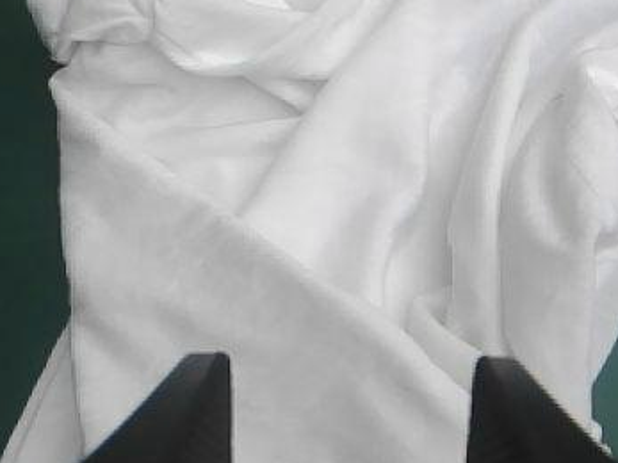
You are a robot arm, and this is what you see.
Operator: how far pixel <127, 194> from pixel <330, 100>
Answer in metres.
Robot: 0.08 m
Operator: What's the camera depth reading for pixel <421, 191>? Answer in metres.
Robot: 0.32 m
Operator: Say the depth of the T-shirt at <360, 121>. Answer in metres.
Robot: 0.32 m
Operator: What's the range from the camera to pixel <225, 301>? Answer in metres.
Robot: 0.32 m
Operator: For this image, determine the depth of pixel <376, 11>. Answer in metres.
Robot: 0.32 m
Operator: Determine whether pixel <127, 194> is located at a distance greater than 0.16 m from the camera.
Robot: yes
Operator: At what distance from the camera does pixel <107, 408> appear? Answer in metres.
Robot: 0.32 m
